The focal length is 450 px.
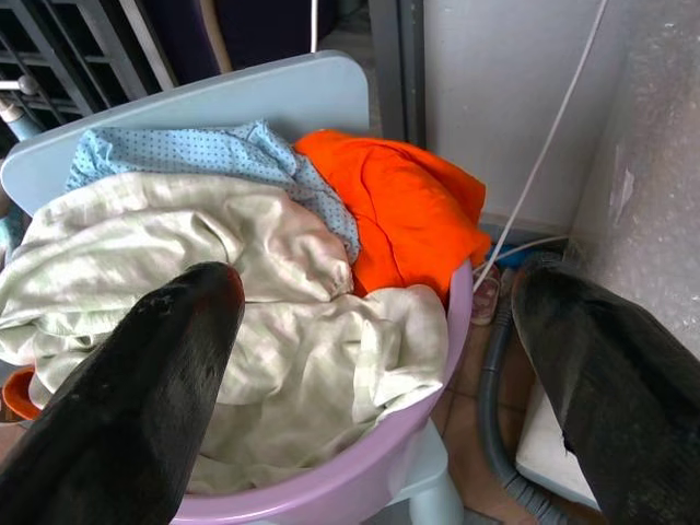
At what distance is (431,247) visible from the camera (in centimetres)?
32.4

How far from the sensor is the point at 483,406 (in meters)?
0.82

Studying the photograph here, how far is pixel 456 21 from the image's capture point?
0.76 metres

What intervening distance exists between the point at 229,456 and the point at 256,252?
15.0cm

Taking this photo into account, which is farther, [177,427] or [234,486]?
[234,486]

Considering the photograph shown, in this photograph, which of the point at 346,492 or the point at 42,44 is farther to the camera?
the point at 42,44

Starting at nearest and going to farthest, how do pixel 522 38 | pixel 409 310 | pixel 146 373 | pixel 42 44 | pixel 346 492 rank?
pixel 146 373 < pixel 346 492 < pixel 409 310 < pixel 522 38 < pixel 42 44

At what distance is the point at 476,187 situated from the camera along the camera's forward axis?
39.5cm

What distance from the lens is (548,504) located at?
71.0cm

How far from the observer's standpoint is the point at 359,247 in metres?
0.39

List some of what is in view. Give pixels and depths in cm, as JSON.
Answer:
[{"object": "cream cloth", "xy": [263, 246], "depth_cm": 34.8}, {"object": "purple basin", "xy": [361, 481], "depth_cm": 24.2}, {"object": "orange cloth", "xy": [405, 209], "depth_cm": 36.0}, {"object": "blue dotted cloth", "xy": [187, 153], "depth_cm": 40.2}]

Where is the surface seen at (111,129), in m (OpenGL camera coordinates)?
(-0.215, 0.115, -0.381)

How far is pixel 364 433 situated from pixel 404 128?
2.424 ft

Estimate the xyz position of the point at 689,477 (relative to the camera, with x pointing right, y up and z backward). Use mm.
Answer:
(42, -27, -54)

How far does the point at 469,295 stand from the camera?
0.950 feet

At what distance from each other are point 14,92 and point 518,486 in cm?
139.9

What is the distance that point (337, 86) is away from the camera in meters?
0.45

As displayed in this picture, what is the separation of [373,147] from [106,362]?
343 millimetres
